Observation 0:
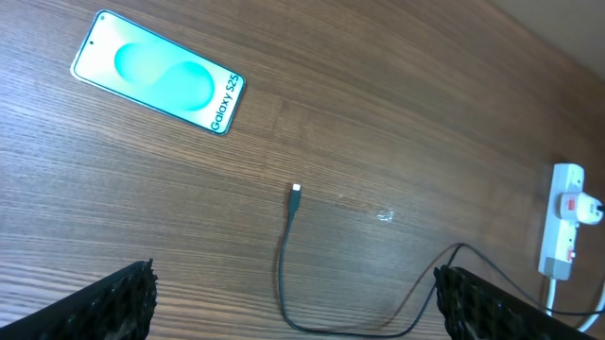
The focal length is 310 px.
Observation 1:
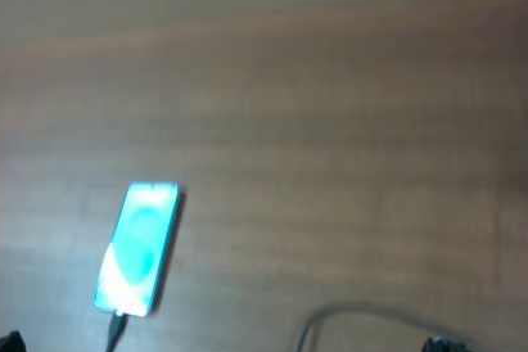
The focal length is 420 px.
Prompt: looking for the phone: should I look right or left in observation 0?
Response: left

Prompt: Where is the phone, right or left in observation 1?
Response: left

